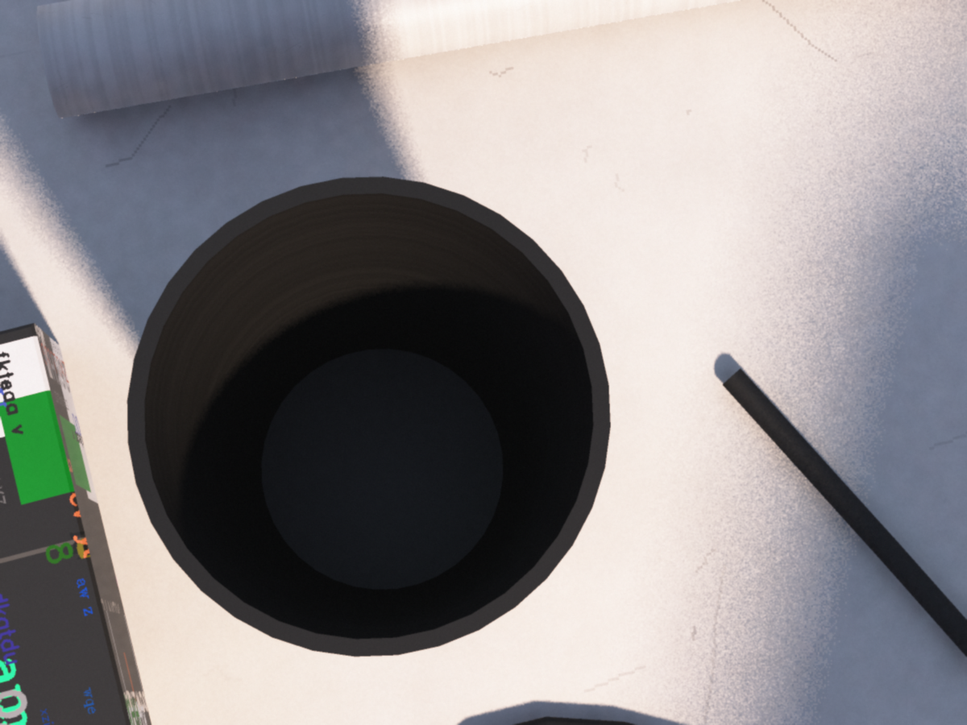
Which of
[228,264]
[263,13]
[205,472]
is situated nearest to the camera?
[228,264]

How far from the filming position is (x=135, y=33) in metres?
0.494

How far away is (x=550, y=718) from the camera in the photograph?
0.497 metres

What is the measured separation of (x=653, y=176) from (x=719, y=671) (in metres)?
0.110

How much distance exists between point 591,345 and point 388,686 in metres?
0.129

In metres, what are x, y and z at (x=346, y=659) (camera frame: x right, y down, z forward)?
(-0.030, 0.064, 0.502)

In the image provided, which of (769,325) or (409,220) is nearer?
(409,220)

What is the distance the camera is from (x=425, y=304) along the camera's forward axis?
0.468 metres

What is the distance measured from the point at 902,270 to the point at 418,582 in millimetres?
128

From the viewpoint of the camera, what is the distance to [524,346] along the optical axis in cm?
44.5

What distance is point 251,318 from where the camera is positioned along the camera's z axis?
44.6cm

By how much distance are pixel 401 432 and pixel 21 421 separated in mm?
83

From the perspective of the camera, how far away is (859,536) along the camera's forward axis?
50.5 centimetres

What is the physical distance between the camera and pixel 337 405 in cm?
50.5

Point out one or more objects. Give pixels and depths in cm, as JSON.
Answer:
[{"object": "cup", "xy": [368, 416], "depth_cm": 50.5}]

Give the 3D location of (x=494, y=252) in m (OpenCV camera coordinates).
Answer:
(0.002, -0.020, 0.415)

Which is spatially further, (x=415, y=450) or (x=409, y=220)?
(x=415, y=450)

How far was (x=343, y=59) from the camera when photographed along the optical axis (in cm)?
50.2
